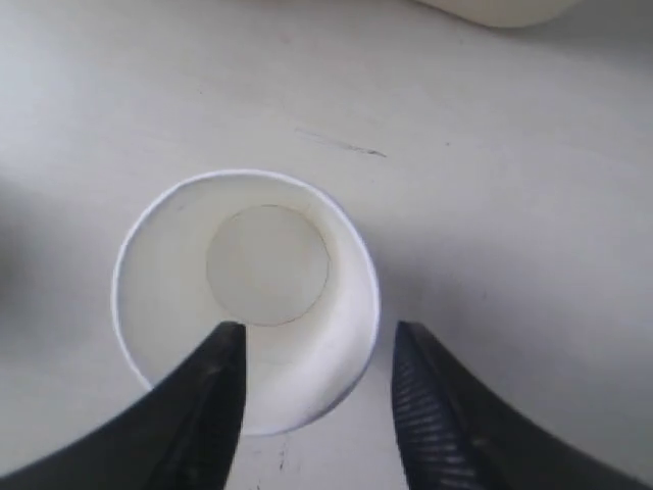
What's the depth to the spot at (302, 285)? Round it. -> The camera is 9 inches from the spot at (302, 285).
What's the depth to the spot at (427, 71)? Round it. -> The camera is 9 inches from the spot at (427, 71).
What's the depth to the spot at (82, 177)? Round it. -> The camera is 9 inches from the spot at (82, 177).
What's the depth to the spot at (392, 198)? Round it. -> The camera is 9 inches from the spot at (392, 198).
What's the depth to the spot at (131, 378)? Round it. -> The camera is 9 inches from the spot at (131, 378).
